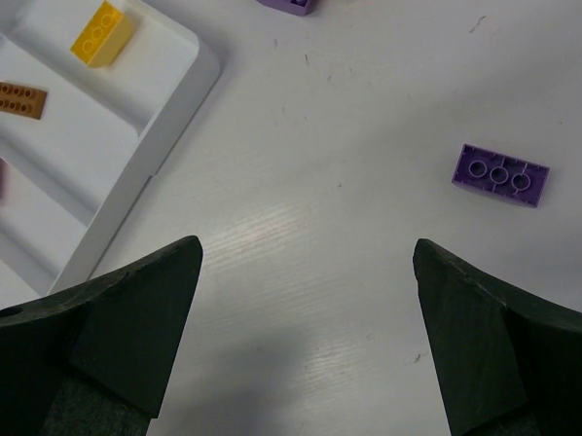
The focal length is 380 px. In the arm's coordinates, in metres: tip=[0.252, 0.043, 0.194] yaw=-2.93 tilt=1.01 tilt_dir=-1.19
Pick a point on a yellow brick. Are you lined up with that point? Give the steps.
Yellow brick: at (109, 29)
Going straight down, the gripper lands at: (370, 247)
Gap right in the image ~ -0.250 m
Gap up in the image ~ 0.212 m
Image right, in the arm's axes = (cos(yaw), sin(yaw)) = (cos(-2.93), sin(-2.93)) = (-0.978, -0.210)
Image up, in the arm's axes = (-sin(yaw), cos(yaw)) = (0.210, -0.978)
Move = gap right * image right + gap up * image up = -0.250 * (-0.978, -0.210) + 0.212 * (0.210, -0.978) = (0.289, -0.155) m
Goal = tip + move = (0.252, 0.043) + (0.289, -0.155) = (0.541, -0.112) m
Length of the move = sqrt(0.289**2 + (-0.155)**2) = 0.328 m
Lined up (within 0.02 m)? 0.328 >= 0.02, so no
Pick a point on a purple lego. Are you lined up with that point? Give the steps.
Purple lego: at (496, 173)
Going straight down, the gripper lands at: (370, 247)
Gap right in the image ~ 0.100 m
Gap up in the image ~ 0.057 m
Image right, in the arm's axes = (cos(yaw), sin(yaw)) = (cos(-2.93), sin(-2.93)) = (-0.978, -0.210)
Image up, in the arm's axes = (-sin(yaw), cos(yaw)) = (0.210, -0.978)
Move = gap right * image right + gap up * image up = 0.100 * (-0.978, -0.210) + 0.057 * (0.210, -0.978) = (-0.086, -0.077) m
Goal = tip + move = (0.252, 0.043) + (-0.086, -0.077) = (0.166, -0.034) m
Length of the move = sqrt((-0.086)**2 + (-0.077)**2) = 0.115 m
Lined up (within 0.02 m)? 0.115 >= 0.02, so no
